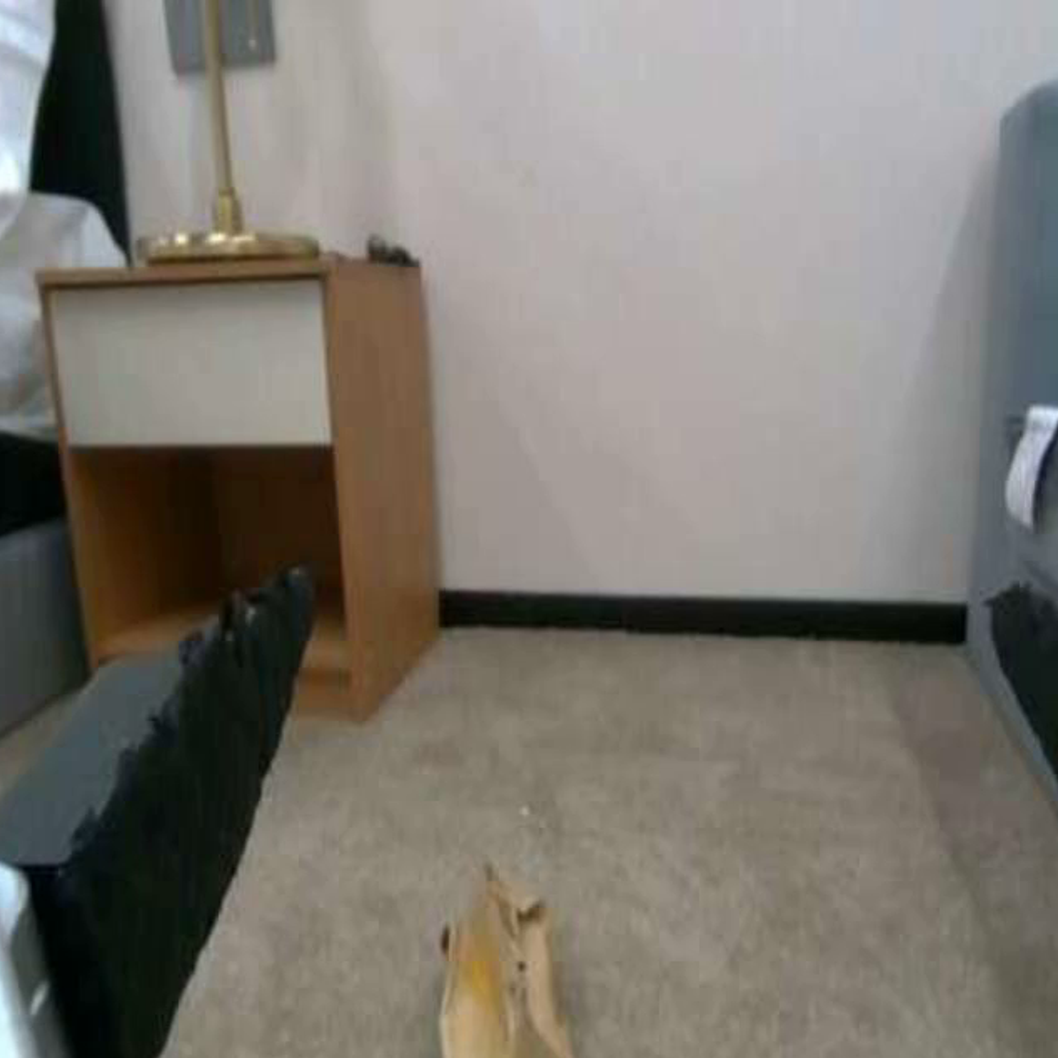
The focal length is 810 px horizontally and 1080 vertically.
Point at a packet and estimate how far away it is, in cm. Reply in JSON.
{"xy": [508, 1010], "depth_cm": 54.7}
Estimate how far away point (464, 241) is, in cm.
125.4
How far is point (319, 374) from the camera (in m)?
0.979
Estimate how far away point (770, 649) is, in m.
1.241
